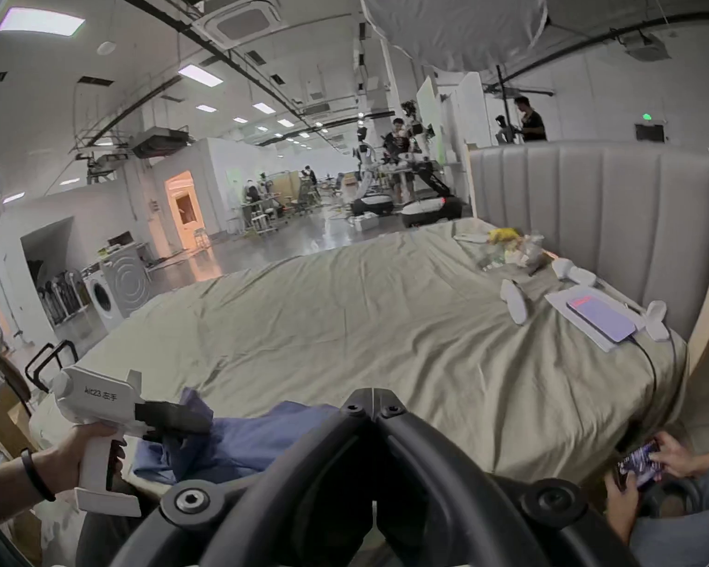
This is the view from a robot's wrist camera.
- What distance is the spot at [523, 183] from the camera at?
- approximately 72.3cm
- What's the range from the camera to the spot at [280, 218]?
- approximately 641.7cm
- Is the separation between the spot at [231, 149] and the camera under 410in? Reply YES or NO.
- YES
